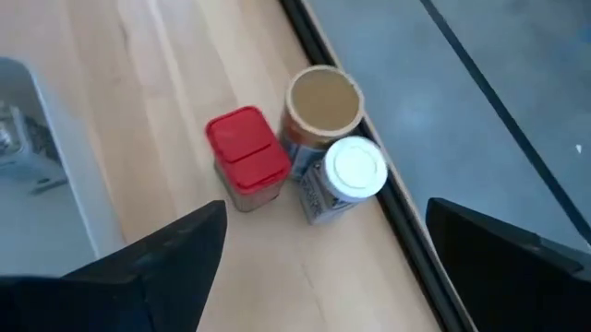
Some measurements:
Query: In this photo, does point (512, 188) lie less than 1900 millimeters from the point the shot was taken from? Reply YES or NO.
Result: YES
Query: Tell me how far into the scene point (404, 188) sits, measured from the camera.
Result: 31.1 centimeters
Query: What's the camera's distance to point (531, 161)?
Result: 149.3 centimeters
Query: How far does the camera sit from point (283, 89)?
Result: 34.5 centimeters
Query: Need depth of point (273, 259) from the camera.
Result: 28.1 centimeters
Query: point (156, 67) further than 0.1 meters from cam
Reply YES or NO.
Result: YES
